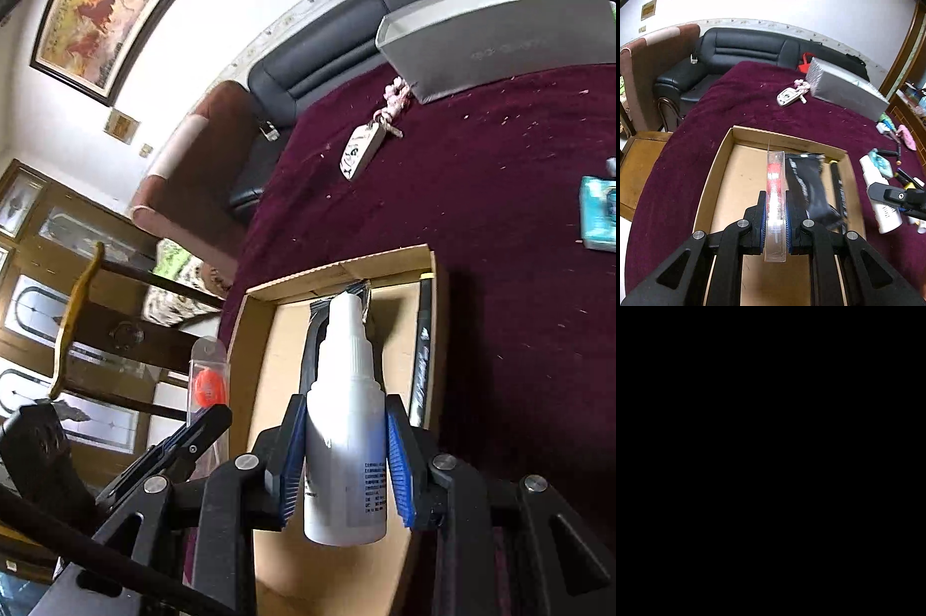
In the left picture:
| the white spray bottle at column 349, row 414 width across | 3 cm |
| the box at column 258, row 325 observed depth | 31 cm |
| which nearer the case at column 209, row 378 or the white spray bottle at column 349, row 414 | the white spray bottle |
